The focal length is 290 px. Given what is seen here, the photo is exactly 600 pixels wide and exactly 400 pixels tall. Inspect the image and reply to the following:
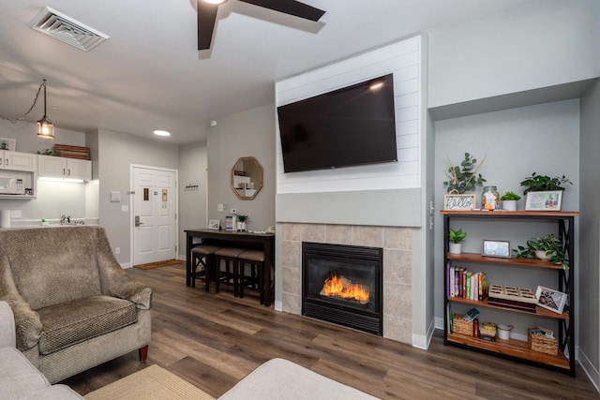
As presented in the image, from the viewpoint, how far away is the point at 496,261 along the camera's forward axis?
227cm

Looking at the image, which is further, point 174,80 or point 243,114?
point 243,114

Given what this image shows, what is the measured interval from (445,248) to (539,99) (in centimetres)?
140

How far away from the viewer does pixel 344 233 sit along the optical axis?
2846 millimetres

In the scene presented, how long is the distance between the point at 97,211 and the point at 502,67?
243 inches

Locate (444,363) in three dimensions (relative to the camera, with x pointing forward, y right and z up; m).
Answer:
(2.17, 1.10, -1.24)

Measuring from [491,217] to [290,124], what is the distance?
2103mm

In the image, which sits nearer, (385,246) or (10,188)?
(385,246)

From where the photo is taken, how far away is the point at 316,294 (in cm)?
305

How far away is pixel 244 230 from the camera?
4145 millimetres

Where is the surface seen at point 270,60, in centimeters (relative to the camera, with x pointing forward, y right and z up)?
(284, -29, 139)

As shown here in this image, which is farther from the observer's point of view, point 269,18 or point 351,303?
point 351,303

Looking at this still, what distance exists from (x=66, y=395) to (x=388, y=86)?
2.68m

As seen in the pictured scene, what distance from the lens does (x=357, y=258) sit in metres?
2.75

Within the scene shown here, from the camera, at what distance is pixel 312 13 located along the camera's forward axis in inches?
69.7

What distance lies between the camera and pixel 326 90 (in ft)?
9.66

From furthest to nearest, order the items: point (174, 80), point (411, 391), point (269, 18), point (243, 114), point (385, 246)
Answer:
1. point (243, 114)
2. point (174, 80)
3. point (385, 246)
4. point (269, 18)
5. point (411, 391)

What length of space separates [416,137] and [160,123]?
13.9ft

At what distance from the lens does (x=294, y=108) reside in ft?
9.73

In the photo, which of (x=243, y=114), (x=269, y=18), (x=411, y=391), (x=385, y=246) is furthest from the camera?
(x=243, y=114)

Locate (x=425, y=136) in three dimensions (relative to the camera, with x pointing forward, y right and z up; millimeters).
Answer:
(2406, 1053, 536)

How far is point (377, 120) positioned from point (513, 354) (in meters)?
2.14

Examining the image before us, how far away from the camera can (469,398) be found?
5.85ft
